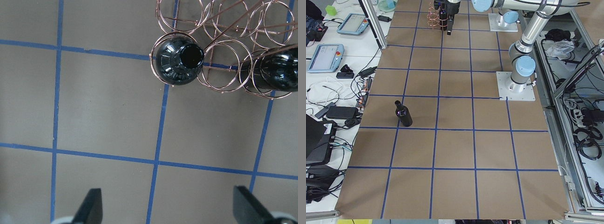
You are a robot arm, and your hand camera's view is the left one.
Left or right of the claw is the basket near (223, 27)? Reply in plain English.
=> The side of the gripper that the basket near (223, 27) is on is the right.
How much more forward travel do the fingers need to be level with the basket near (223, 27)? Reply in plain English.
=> The basket near (223, 27) lies ahead of the gripper tips, along the gripper axis, by 319 millimetres.
